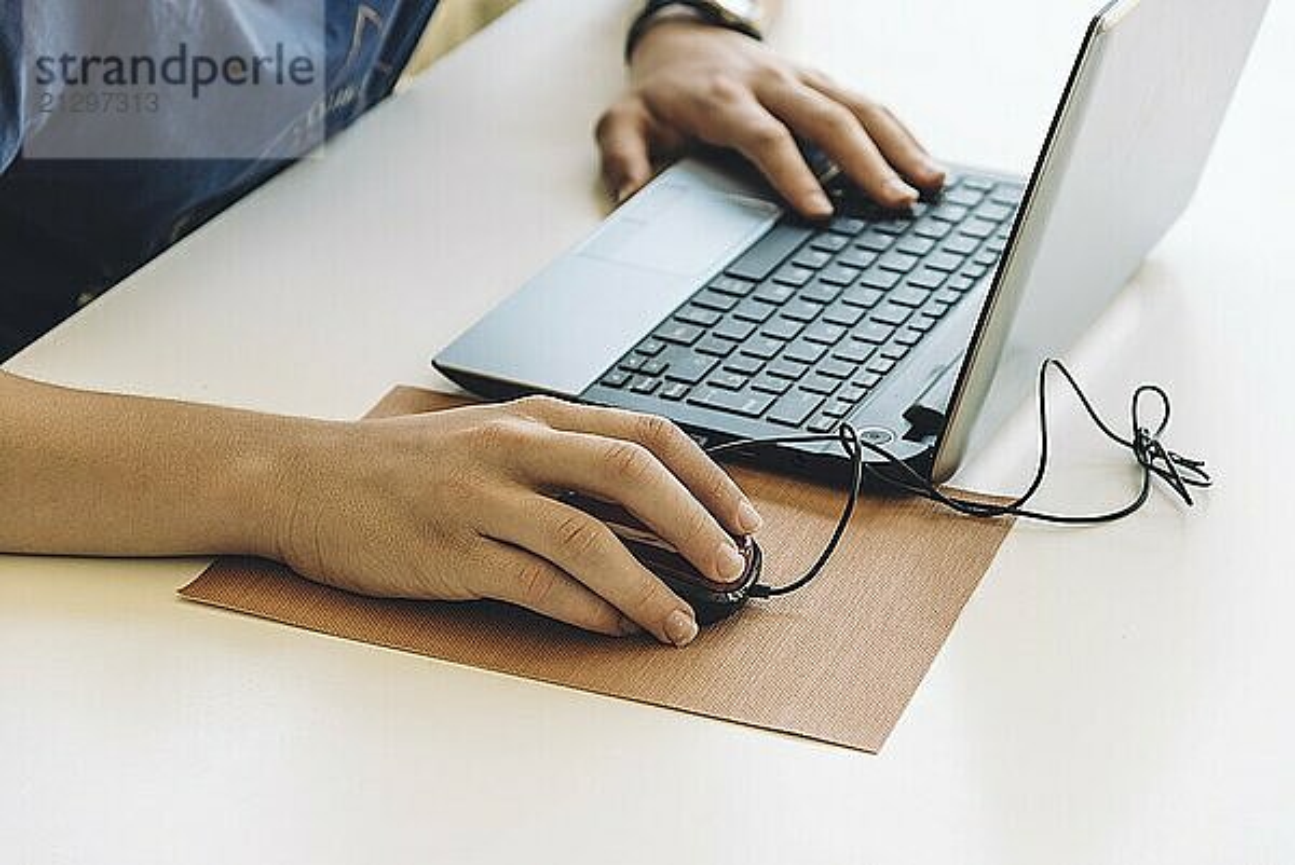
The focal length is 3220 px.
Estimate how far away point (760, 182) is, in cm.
143.5
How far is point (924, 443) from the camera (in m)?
1.211
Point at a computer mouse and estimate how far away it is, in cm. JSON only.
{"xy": [676, 564], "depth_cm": 113.2}
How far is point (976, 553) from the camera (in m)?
1.172
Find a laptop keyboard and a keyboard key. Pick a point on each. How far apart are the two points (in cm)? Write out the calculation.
Laptop keyboard: pixel (821, 309), depth ≈ 131.3 cm
Keyboard key: pixel (732, 402), depth ≈ 124.3 cm
Offset across the image ≈ 5.4 cm
Depth offset = 131.3 − 124.3 = 7.0 cm
Straight-line distance = √(offset across the image² + depth offset²) = √(5.4² + 7.0²) = 8.8 cm
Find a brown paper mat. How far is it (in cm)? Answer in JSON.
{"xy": [732, 661], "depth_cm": 111.1}
